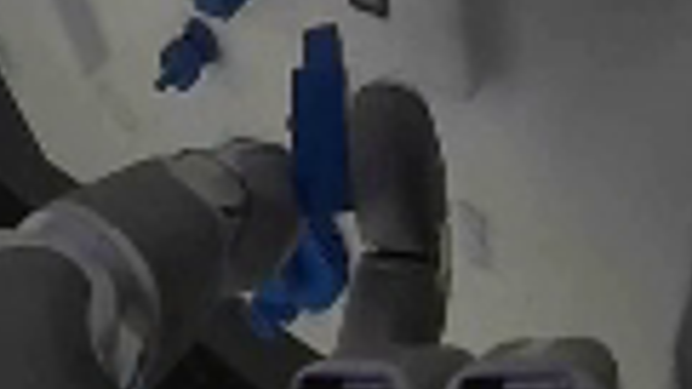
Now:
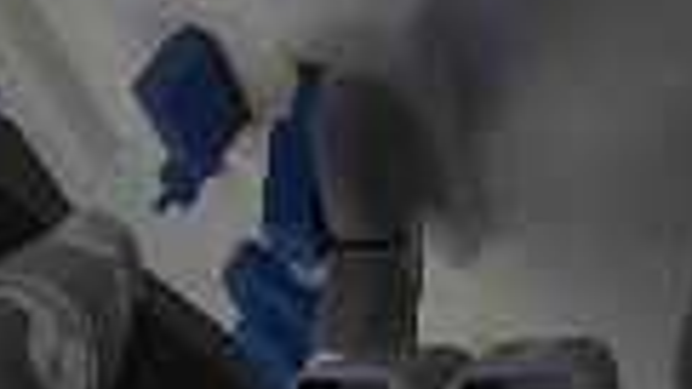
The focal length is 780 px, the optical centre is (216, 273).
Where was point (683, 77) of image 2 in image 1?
out of view
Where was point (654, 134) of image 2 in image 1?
out of view
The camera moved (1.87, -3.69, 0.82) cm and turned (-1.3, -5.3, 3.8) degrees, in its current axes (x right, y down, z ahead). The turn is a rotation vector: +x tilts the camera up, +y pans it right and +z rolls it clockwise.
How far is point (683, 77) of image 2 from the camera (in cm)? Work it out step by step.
Same point in image 1: out of view, so can't triangulate
Depth by eye ~ 8.9 cm
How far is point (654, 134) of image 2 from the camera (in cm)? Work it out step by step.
Same point in image 1: out of view, so can't triangulate
Depth by eye ~ 9.9 cm
